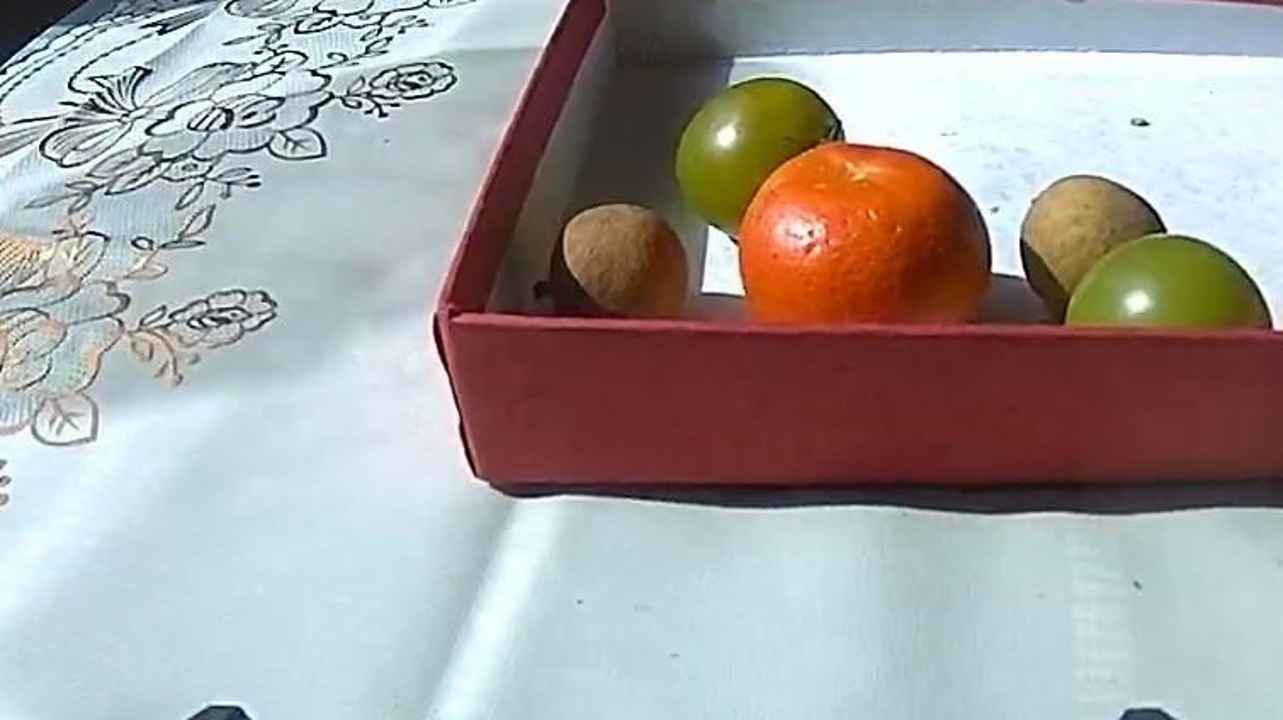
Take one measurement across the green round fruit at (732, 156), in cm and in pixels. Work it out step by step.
Real span ≈ 3.3 cm
Opposite edges: (685, 201), (807, 88)
Span in pixels = sqrt((807 - 685)^2 + (201 - 88)^2) = 166 px
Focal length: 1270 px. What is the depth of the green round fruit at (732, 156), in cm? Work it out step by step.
Distance = focal length * real span / span in pixels = 1270 * 3.3 / 166 = 25.2 cm
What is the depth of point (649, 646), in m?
0.18
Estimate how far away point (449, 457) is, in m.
0.22
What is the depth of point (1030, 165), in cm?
28.0
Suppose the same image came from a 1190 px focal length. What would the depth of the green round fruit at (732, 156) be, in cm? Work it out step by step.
Distance = focal length * real span / span in pixels = 1190 * 3.3 / 166 = 23.7 cm
